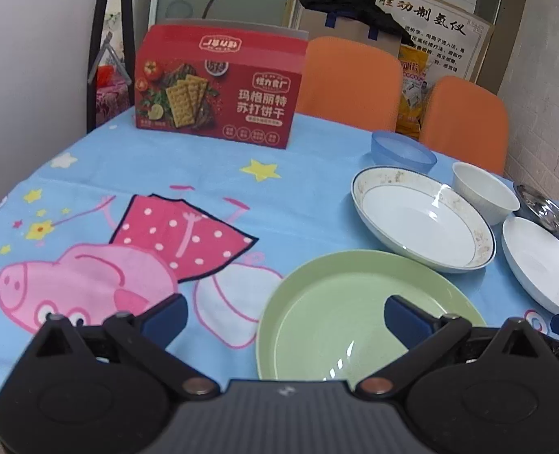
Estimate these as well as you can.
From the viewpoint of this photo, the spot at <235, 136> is 0.400 m away.
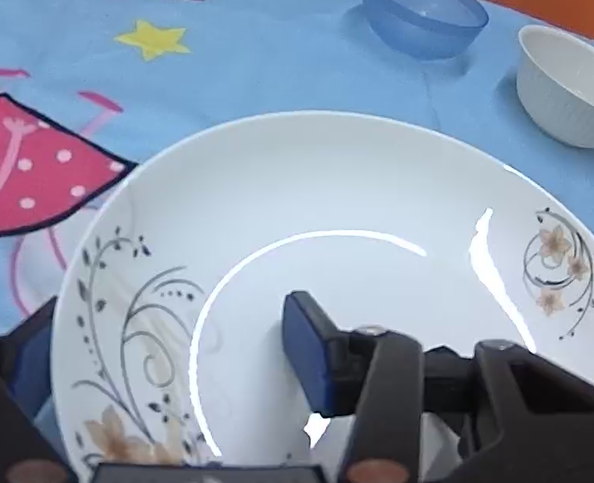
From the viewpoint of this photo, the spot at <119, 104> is 0.290 m away.
